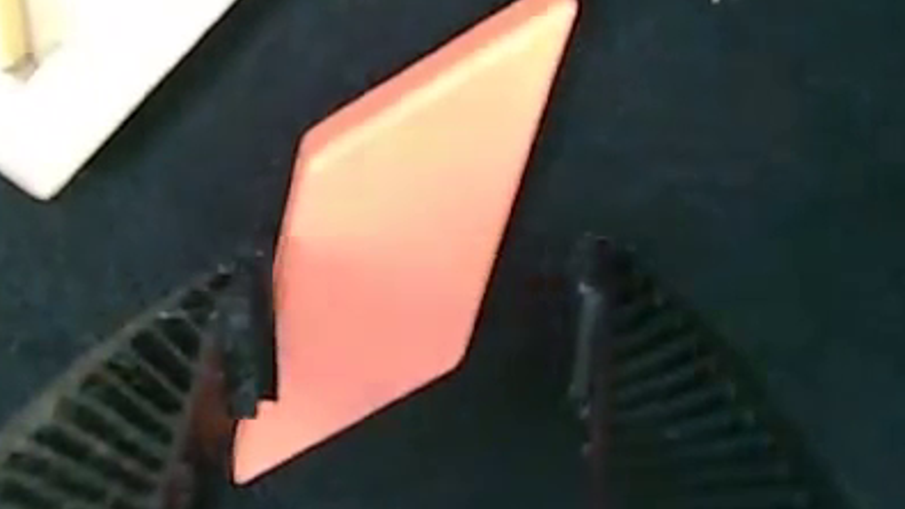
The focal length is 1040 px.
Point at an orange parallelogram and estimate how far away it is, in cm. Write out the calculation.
Pixel: (411, 214)
Opposite edges: (288, 195), (494, 263)
Apparent size = √((494 − 288)² + (263 − 195)²) = 217 px
Actual size ≈ 2.7 cm
Depth = focal length × actual size / apparent size = 1040 × 2.7 / 217 = 12.9 cm
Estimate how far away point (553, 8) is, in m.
0.119
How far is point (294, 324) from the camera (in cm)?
12.9
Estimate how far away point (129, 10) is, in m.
0.118
